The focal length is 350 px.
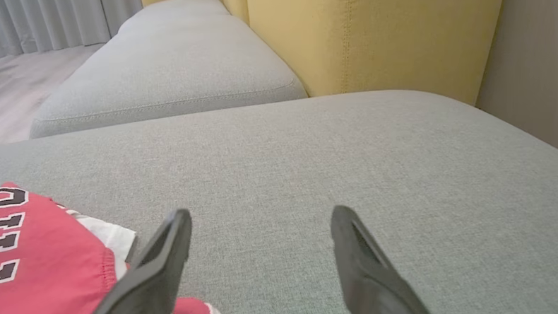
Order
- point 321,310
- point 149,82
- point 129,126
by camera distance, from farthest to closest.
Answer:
point 149,82, point 129,126, point 321,310

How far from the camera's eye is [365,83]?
65.9 centimetres

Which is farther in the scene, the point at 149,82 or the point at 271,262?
the point at 149,82

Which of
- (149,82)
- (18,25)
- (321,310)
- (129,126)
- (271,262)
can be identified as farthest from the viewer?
(18,25)

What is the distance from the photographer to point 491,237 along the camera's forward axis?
0.242 metres

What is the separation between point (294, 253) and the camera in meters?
0.230

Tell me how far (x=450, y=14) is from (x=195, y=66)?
1.608 ft

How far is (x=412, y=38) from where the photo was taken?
628 millimetres

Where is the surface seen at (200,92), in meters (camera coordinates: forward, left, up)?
(0.680, 0.153, 0.123)

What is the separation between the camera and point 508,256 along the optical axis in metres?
0.228

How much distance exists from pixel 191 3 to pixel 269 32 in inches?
49.59

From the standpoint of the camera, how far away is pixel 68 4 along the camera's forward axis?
10.766 feet

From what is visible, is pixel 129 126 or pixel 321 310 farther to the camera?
pixel 129 126

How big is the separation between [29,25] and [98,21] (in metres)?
0.640

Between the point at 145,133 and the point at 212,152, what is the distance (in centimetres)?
11.3

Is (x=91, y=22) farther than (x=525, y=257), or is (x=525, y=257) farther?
(x=91, y=22)

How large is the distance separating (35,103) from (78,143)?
73.40 inches

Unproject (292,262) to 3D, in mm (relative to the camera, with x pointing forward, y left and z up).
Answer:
(225, -9, -69)

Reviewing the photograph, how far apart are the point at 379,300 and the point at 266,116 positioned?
0.382 meters

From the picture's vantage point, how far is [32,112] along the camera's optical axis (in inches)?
68.20

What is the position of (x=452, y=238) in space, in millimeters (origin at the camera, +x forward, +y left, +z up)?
(241, -119, -56)

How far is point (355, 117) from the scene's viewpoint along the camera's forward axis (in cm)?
42.8

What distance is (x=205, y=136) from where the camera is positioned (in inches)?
15.30
